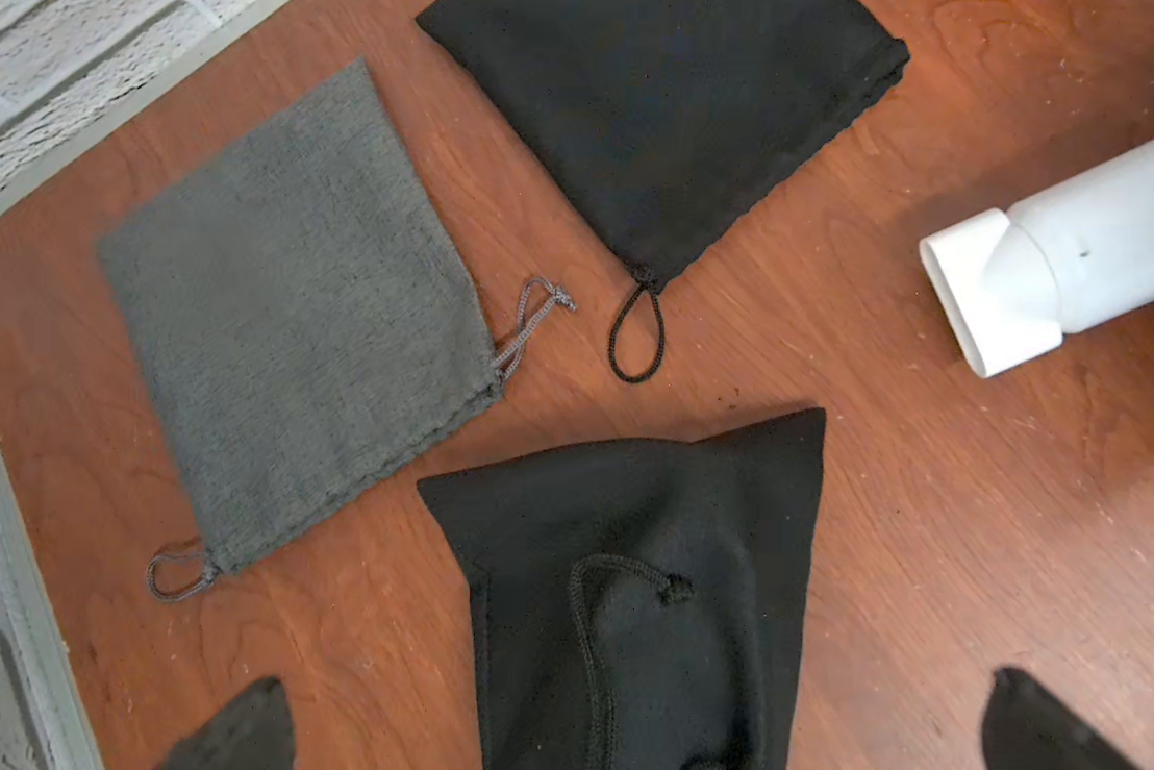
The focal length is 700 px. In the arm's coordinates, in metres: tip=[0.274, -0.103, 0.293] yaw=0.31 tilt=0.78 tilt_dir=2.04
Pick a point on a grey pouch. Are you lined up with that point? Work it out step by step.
Grey pouch: pixel (287, 275)
Spot straight below the gripper: (729, 578)
Error right in the picture ≈ -0.265 m
Error up in the picture ≈ 0.163 m
Picture right, in the arm's axes = (cos(yaw), sin(yaw)) = (cos(0.31), sin(0.31)) = (0.952, 0.305)
Picture up, in the arm's axes = (-sin(yaw), cos(yaw)) = (-0.305, 0.952)
Move = error right · picture right + error up · picture up = -0.265 · (0.952, 0.305) + 0.163 · (-0.305, 0.952) = (-0.302, 0.074) m
Goal = tip + move = (0.274, -0.103) + (-0.302, 0.074) = (-0.028, -0.029) m
Distance to move = √((-0.302)² + 0.074²) = 0.311 m
Lined up (within 0.02 m)? 0.311 ≥ 0.02, so no
